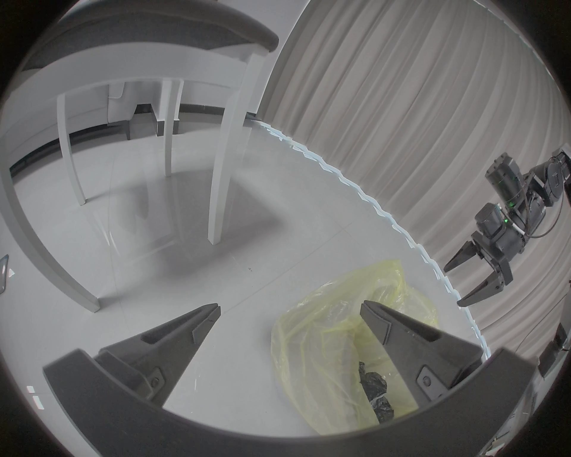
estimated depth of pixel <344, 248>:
0.609 m
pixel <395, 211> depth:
1.105 m
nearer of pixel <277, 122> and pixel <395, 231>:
pixel <395, 231>
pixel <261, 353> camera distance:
0.261 m
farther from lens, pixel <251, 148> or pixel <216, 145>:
pixel <251, 148>
